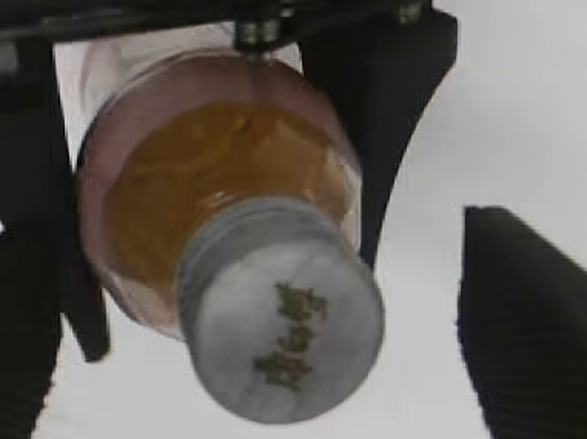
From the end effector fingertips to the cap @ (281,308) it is 1.6 cm.
